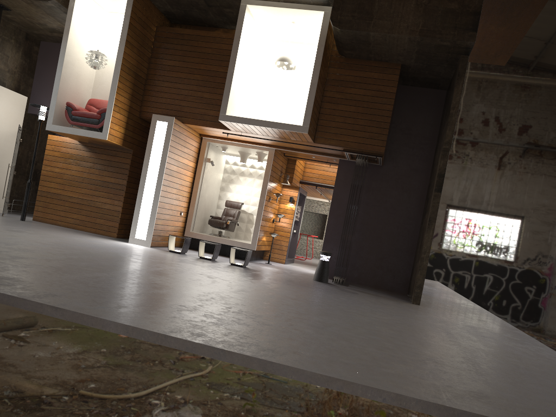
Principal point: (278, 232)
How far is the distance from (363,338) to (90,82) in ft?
33.5

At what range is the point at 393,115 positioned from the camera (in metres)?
12.0

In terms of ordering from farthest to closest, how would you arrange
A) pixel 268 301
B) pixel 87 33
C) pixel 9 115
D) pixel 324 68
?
pixel 9 115, pixel 87 33, pixel 324 68, pixel 268 301

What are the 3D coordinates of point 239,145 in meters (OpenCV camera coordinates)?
(-1.02, -2.30, 12.66)

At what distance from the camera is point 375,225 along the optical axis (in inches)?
472

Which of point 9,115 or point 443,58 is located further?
point 9,115

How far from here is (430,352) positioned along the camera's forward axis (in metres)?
5.16

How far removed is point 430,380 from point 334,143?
7.62 m

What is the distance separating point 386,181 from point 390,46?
10.9ft

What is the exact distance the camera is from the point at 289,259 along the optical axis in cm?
1455

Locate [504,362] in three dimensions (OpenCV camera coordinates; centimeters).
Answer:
(254, 146, 539)

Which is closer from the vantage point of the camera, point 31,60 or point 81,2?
point 81,2

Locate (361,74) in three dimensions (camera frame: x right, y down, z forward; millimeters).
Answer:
(1880, -3550, 10776)

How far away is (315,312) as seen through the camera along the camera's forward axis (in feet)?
20.8

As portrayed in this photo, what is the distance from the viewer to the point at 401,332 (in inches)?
239

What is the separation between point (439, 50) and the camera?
9.55 m

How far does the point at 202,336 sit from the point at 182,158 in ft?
28.4

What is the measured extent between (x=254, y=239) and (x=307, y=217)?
10566 millimetres

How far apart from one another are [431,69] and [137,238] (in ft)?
25.3

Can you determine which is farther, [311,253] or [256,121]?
[311,253]

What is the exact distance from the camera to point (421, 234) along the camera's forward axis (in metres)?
11.1

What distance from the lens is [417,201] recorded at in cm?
1180

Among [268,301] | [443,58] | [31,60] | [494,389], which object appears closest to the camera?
[494,389]
